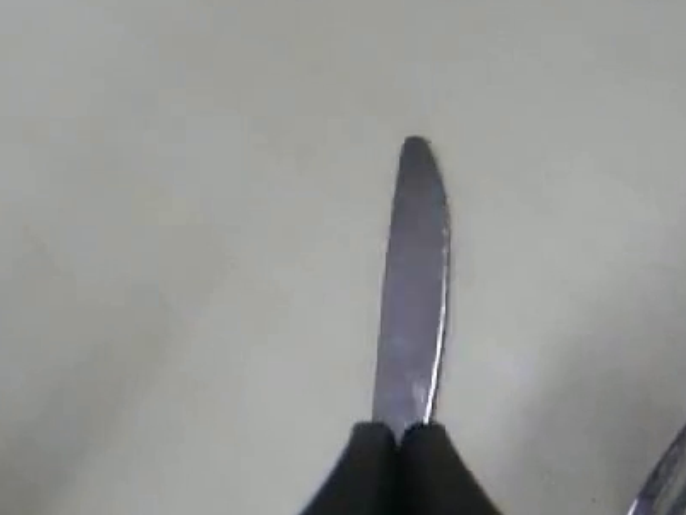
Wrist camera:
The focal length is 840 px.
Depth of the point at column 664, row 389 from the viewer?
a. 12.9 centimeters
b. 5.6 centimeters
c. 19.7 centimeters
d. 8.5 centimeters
c
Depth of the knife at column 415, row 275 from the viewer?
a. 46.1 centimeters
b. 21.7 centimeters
b
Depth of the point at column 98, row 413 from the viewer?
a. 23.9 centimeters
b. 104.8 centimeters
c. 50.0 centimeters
a
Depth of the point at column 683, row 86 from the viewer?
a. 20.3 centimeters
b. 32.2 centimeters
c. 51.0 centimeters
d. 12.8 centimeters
a
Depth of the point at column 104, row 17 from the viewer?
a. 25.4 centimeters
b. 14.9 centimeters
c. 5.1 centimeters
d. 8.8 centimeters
a
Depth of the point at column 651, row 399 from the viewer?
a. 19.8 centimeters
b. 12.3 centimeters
a
